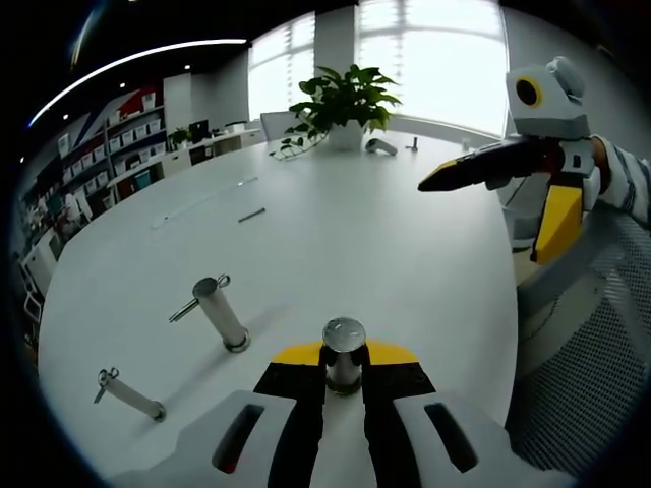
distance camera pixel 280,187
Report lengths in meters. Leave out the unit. 0.436
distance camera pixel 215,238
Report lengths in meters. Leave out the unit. 0.278
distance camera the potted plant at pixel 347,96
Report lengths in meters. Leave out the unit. 0.632
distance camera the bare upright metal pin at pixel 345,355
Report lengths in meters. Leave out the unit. 0.090
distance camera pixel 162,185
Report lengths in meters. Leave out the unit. 0.577
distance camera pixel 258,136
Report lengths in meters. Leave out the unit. 2.774
